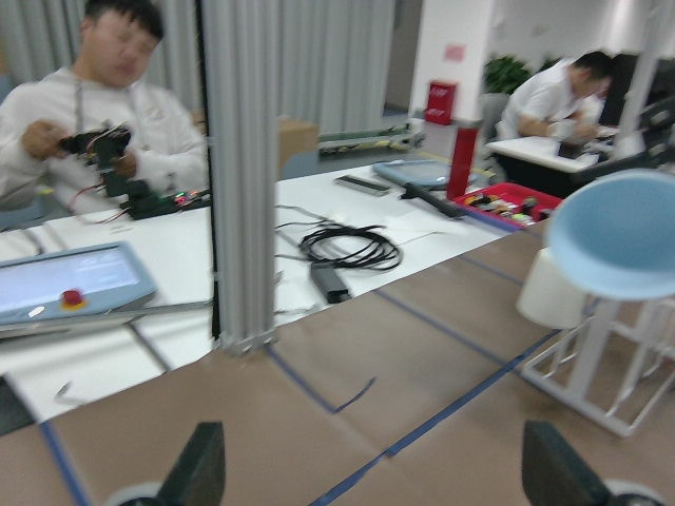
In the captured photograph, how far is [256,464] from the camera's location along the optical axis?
1.155 feet

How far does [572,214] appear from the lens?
39.3 cm

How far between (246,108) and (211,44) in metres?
0.061

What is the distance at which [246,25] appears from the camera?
1.423 ft

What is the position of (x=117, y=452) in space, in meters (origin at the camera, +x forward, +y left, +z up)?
(0.350, 0.160, -0.142)

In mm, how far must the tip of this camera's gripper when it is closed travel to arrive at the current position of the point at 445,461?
236

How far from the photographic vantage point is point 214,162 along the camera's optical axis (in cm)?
48.1

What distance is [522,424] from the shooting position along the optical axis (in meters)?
0.387

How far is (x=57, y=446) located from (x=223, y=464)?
277mm

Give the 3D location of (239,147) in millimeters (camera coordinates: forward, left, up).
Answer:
(470, 96, 104)

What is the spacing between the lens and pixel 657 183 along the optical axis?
34.7cm

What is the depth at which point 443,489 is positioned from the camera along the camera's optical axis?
35.3 cm

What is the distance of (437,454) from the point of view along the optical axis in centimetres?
36.7

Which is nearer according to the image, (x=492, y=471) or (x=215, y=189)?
(x=492, y=471)

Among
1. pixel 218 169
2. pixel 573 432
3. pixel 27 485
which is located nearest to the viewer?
pixel 27 485

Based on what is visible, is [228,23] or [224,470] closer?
[224,470]

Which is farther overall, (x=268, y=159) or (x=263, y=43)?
(x=268, y=159)

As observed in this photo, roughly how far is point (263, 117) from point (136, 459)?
0.312 m

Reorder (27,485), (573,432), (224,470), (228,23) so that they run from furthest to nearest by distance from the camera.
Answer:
(228,23), (573,432), (27,485), (224,470)

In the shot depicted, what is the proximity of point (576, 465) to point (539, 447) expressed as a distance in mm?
16

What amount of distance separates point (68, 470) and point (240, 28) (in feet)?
1.240

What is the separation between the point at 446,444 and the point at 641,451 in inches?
6.01

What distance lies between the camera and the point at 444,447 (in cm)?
37.1

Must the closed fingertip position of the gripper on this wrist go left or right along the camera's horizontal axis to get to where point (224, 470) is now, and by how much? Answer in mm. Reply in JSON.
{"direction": "left", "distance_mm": 47}

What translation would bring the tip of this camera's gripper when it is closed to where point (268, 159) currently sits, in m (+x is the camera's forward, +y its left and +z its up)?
(0.327, 0.084, 0.152)

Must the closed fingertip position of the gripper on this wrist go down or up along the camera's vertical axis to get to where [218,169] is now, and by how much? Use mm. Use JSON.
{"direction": "up", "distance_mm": 143}

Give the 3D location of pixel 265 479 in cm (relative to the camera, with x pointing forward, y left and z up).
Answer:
(34.7, 5.3, -15.9)
